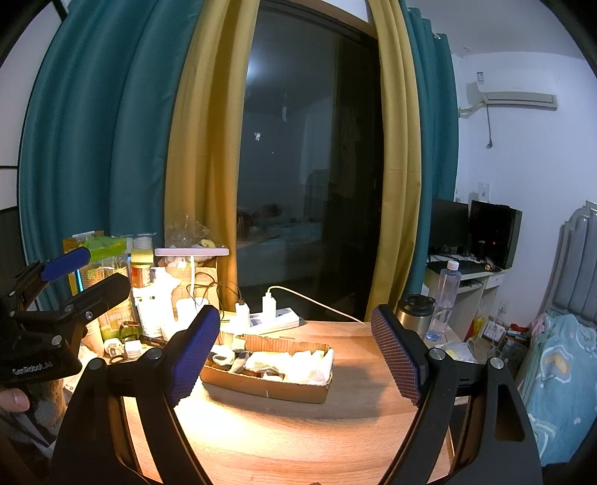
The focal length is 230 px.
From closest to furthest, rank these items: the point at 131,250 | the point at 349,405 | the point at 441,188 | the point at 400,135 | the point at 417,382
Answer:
the point at 417,382 < the point at 349,405 < the point at 131,250 < the point at 400,135 < the point at 441,188

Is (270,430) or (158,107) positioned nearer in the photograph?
(270,430)

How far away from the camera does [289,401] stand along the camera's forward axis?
37.2 cm

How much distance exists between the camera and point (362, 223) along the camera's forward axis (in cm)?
113.6

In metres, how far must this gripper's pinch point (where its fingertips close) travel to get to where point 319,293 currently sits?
1.084

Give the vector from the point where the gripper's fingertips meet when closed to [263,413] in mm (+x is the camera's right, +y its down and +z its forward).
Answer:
(-59, 277, 211)

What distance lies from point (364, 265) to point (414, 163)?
1.878 feet

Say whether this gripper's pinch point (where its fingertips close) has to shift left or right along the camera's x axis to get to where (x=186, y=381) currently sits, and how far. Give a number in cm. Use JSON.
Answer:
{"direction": "left", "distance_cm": 4.6}

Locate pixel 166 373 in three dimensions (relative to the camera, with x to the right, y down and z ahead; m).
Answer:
(-0.048, 0.049, 0.067)

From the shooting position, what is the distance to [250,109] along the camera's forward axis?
2.878 ft

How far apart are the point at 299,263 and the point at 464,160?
1.796 meters

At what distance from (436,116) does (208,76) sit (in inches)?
56.31

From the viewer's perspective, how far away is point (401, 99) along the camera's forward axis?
0.827 m

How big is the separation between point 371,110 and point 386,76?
26.2cm

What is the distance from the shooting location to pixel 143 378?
6.1 centimetres

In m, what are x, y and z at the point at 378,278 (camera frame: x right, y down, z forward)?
(0.397, 0.164, 1.029)

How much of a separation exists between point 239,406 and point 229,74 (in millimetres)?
848

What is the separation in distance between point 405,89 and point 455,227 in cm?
103.3

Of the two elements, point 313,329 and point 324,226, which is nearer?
point 313,329

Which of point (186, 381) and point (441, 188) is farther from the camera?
point (441, 188)

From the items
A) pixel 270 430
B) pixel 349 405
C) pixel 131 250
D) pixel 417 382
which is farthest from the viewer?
pixel 131 250

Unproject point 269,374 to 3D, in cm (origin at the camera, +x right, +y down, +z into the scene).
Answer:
(-4.9, 25.9, 40.2)

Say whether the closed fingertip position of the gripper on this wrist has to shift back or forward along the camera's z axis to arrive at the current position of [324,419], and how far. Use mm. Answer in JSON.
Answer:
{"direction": "forward", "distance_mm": 199}

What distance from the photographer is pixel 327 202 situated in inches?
43.87

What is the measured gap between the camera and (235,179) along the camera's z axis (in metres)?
0.651

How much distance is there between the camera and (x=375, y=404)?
35.4 centimetres

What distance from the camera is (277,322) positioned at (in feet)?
2.016
